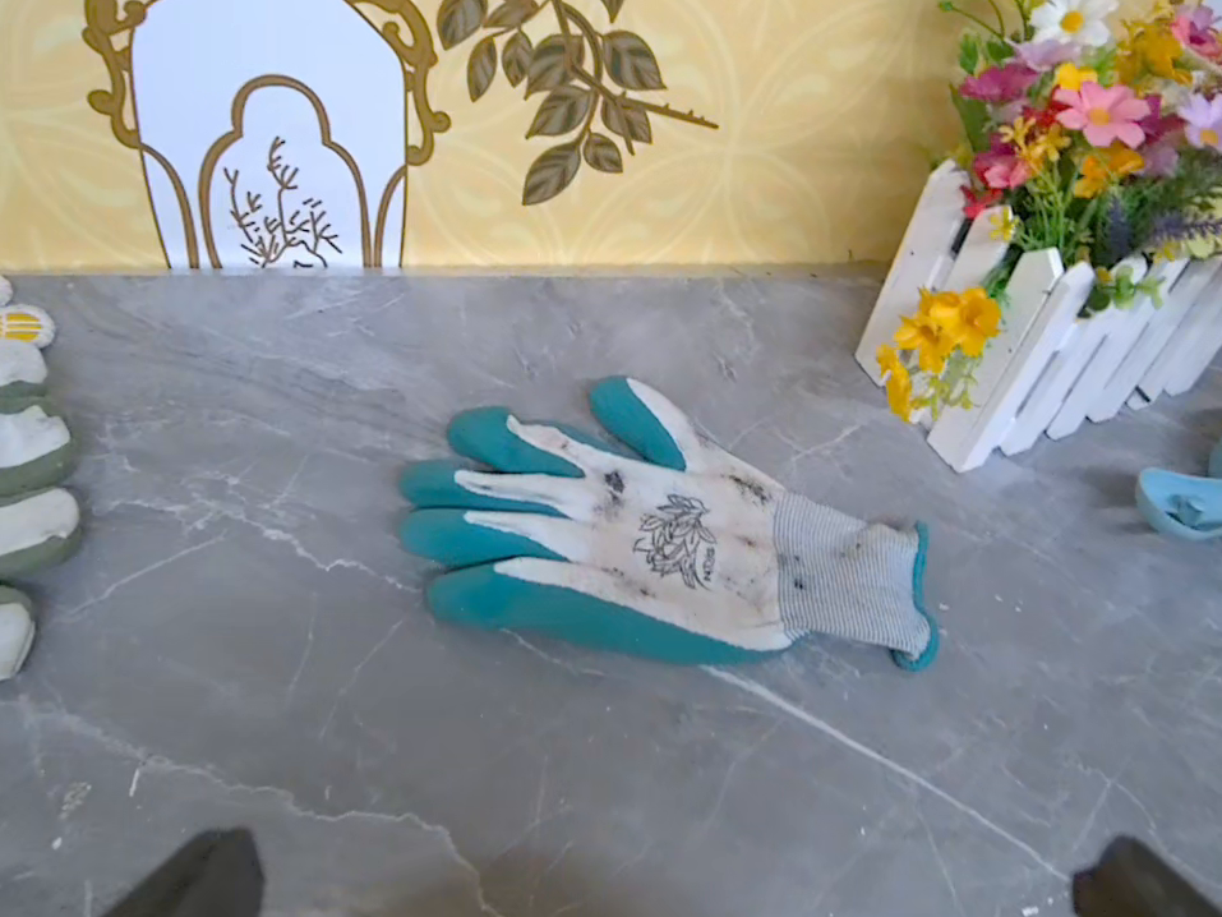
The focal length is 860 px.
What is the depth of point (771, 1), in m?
0.47
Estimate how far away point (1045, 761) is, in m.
0.33
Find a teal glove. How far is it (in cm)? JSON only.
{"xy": [656, 552], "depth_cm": 35.1}
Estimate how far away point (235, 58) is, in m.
0.41
